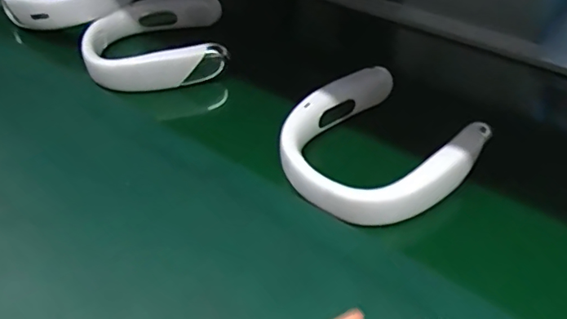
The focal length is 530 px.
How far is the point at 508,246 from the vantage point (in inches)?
21.52

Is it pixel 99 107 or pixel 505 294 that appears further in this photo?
pixel 99 107

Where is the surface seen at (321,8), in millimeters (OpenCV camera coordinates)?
(142, -572, 1995)

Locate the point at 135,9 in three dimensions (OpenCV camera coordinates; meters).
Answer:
(-0.227, -0.230, 0.807)

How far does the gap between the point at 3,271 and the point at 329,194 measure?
0.32 metres

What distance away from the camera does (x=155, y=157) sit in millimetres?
613

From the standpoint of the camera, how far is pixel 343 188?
1.741 feet

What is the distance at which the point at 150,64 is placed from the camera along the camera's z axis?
68.4cm

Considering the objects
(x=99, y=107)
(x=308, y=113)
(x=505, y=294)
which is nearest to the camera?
(x=505, y=294)

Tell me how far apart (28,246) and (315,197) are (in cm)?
28.9

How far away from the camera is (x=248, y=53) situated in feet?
6.53

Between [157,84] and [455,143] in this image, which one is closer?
[455,143]

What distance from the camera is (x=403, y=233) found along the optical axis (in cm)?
54.3

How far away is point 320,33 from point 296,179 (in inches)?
64.67

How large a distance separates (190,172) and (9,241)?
193 millimetres

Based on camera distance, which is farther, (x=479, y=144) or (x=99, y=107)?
(x=99, y=107)

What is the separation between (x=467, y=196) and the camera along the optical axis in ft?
1.84

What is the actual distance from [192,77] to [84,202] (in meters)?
0.24

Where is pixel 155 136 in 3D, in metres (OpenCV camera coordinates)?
(-0.158, -0.028, 0.651)

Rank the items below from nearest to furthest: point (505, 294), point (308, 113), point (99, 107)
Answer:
point (505, 294), point (308, 113), point (99, 107)

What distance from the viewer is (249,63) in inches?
80.09

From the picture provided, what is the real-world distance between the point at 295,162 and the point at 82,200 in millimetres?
232

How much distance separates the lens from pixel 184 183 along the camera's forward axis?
578mm
